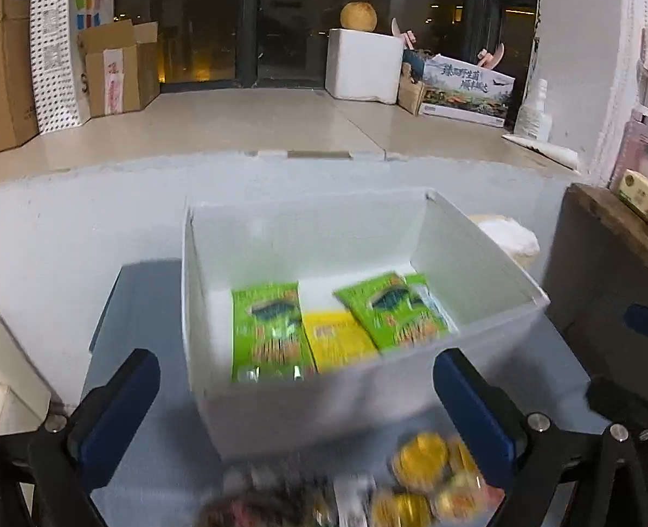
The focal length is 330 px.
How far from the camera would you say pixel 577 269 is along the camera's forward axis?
2.598ft

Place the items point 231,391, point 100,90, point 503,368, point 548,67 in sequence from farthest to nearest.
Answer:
1. point 548,67
2. point 100,90
3. point 503,368
4. point 231,391

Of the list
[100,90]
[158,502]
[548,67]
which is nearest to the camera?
[158,502]

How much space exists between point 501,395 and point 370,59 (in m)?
0.797

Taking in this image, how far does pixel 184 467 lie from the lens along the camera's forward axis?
0.709 ft

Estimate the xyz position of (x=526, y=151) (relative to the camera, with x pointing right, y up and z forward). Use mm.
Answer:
(470, 250, 634)

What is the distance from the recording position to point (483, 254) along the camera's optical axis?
320 millimetres

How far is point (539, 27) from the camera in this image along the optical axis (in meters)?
0.582

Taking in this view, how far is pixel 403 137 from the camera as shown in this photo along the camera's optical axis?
21.06 inches

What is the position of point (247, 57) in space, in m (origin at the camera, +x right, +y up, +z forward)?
(-0.199, 0.558, 0.765)

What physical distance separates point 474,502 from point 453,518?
2.6 centimetres

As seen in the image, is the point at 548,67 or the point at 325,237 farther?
the point at 548,67

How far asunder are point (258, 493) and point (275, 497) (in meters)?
0.014

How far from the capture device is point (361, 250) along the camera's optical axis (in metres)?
0.407

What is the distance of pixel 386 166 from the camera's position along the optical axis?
0.462 m

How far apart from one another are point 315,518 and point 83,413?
180 millimetres

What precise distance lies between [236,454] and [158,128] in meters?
0.509

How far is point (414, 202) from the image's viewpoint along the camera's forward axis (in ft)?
1.284

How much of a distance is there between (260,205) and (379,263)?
181 millimetres

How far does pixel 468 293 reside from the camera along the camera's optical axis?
34.8 cm

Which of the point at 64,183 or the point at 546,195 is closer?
the point at 64,183

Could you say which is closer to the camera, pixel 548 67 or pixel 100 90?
pixel 100 90

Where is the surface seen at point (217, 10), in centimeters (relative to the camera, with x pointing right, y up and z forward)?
(-27.4, 68.2, 67.2)
